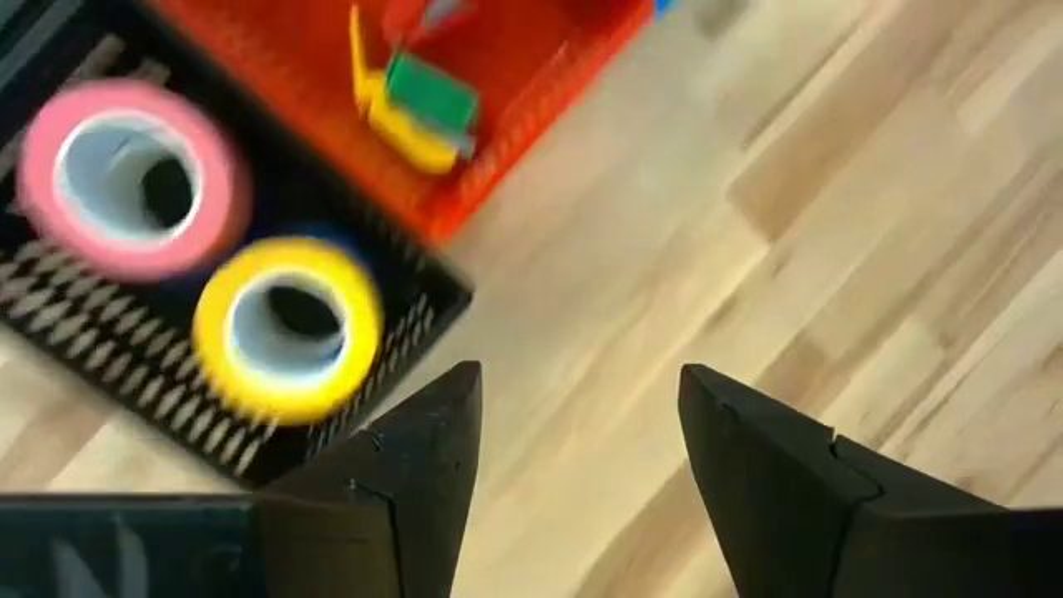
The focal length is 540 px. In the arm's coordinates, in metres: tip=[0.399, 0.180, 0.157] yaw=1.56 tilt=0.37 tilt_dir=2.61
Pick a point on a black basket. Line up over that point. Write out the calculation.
Black basket: pixel (108, 326)
Going straight down, the gripper lands at: (499, 336)
Error right in the picture ≈ -0.150 m
Error up in the picture ≈ 0.009 m
Picture right, in the arm's axes = (cos(yaw), sin(yaw)) = (cos(1.56), sin(1.56)) = (0.011, 1.000)
Picture up, in the arm's axes = (-sin(yaw), cos(yaw)) = (-1.000, 0.011)
Move = error right · picture right + error up · picture up = -0.150 · (0.011, 1.000) + 0.009 · (-1.000, 0.011) = (-0.011, -0.150) m
Target = tip + move = (0.399, 0.180) + (-0.011, -0.150) = (0.388, 0.030) m
Length of the move = √((-0.011)² + (-0.150)²) = 0.150 m
Lined up to begin with (within 0.02 m)? 0.150 ≥ 0.02, so no
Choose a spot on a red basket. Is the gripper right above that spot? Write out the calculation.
Red basket: pixel (529, 50)
Going straight down, the gripper lands at: (499, 336)
Error right in the picture ≈ 0.011 m
Error up in the picture ≈ 0.124 m
Picture right, in the arm's axes = (cos(yaw), sin(yaw)) = (cos(1.56), sin(1.56)) = (0.011, 1.000)
Picture up, in the arm's axes = (-sin(yaw), cos(yaw)) = (-1.000, 0.011)
Move = error right · picture right + error up · picture up = 0.011 · (0.011, 1.000) + 0.124 · (-1.000, 0.011) = (-0.124, 0.012) m
Target = tip + move = (0.399, 0.180) + (-0.124, 0.012) = (0.275, 0.192) m
Length of the move = √((-0.124)² + 0.012²) = 0.125 m
Lined up (within 0.02 m)? 0.125 ≥ 0.02, so no
